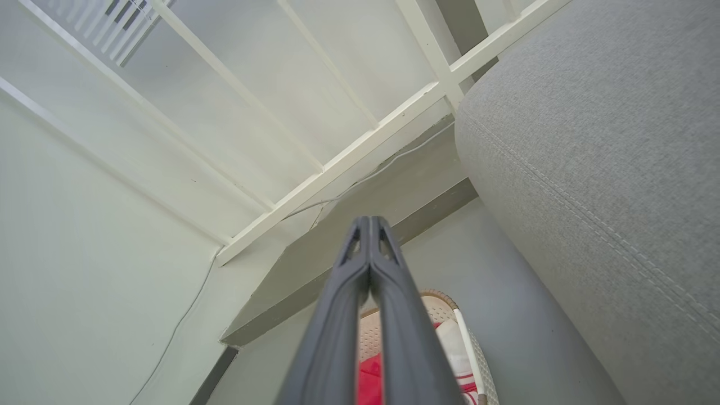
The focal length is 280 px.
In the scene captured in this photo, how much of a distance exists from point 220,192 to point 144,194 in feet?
0.655

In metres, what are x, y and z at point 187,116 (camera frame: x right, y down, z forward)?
(-0.547, -0.264, 0.848)

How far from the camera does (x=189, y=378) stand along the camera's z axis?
81.1cm

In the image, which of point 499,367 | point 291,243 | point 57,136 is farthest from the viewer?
point 291,243

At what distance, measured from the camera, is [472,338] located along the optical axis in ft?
1.178

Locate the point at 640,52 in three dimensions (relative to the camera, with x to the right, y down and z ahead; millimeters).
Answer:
(236, -124, 216)

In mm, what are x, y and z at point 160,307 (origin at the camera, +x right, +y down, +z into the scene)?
(-574, 309, 761)

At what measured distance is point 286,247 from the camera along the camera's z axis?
1025 millimetres

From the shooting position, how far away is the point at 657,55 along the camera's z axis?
20.2 centimetres

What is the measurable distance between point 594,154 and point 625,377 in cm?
18.0

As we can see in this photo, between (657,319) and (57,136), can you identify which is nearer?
(657,319)

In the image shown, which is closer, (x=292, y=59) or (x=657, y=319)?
(x=657, y=319)

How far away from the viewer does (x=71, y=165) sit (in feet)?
2.097

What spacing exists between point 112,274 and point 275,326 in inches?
18.42

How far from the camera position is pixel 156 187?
75.7cm

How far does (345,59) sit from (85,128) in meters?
0.731

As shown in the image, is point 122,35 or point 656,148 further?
point 122,35

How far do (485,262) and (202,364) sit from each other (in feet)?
2.931

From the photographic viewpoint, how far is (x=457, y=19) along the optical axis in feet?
2.656

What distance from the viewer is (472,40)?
2.724ft

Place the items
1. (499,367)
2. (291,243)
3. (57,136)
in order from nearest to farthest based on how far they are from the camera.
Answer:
(499,367) → (57,136) → (291,243)

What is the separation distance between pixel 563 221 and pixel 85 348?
102.9cm

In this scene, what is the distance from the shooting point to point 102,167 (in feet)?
2.222
